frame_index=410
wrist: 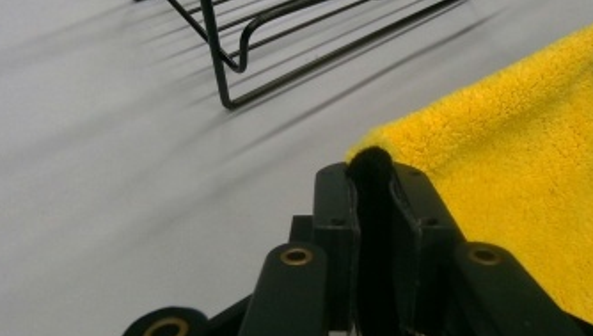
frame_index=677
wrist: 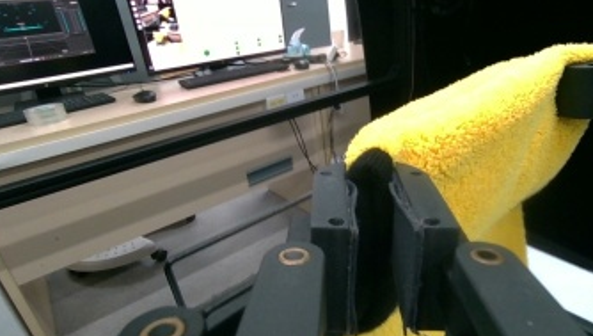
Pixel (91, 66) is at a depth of 146.9 centimeters.
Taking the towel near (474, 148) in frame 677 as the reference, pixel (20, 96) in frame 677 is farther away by 137.8 centimeters.
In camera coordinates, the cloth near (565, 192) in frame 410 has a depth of 12.9 centimeters.
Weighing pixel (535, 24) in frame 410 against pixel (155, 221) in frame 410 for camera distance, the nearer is pixel (155, 221) in frame 410.
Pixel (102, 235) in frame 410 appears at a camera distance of 15.7 centimeters.
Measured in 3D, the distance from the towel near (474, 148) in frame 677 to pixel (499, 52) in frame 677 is 129.9 centimeters.
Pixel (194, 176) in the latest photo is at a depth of 140.3 centimeters.
